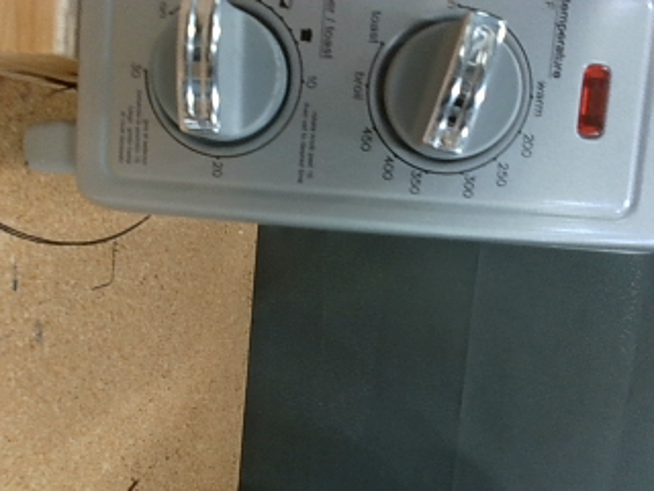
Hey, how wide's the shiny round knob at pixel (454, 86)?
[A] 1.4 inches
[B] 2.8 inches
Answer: [A]
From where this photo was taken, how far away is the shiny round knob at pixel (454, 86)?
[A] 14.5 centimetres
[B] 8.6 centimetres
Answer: [A]
